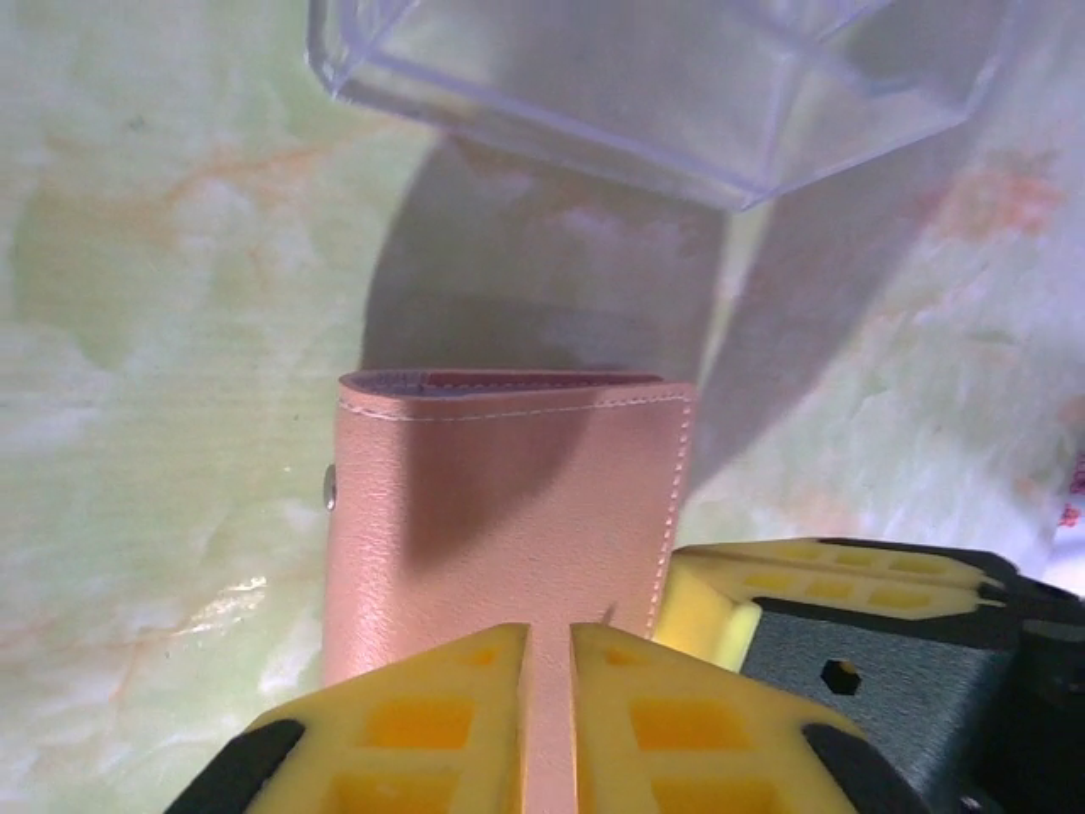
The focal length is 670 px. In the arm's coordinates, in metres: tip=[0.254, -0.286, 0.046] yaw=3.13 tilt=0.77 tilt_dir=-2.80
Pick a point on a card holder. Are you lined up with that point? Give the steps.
Card holder: pixel (509, 492)
Where the gripper would land if it went straight down: (495, 579)
Error right in the image ≈ 0.003 m
Error up in the image ≈ 0.014 m
Image right, in the arm's axes = (cos(yaw), sin(yaw)) = (cos(3.13), sin(3.13)) = (-1.000, 0.012)
Image up, in the arm's axes = (-sin(yaw), cos(yaw)) = (-0.012, -1.000)
Move = error right * image right + error up * image up = 0.003 * (-1.000, 0.012) + 0.014 * (-0.012, -1.000) = (-0.003, -0.014) m
Goal = tip + move = (0.254, -0.286) + (-0.003, -0.014) = (0.251, -0.300) m
Length of the move = sqrt((-0.003)^2 + (-0.014)^2) = 0.014 m
Lined up (within 0.02 m)? 0.014 < 0.02, so yes
